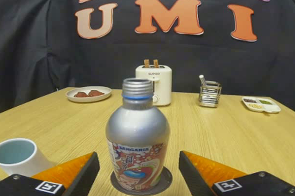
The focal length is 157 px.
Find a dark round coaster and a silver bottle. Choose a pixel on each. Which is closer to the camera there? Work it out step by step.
Dark round coaster: pixel (165, 184), depth: about 21.0 cm
Silver bottle: pixel (137, 138), depth: about 15.0 cm
Comparison: 15.0 < 21.0
Answer: silver bottle
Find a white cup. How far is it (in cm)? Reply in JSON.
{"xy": [18, 157], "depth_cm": 17.6}
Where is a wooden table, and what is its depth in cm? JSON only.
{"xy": [246, 138], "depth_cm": 32.3}
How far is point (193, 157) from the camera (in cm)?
12.9
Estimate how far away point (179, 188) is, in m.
0.201
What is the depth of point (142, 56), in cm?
90.1
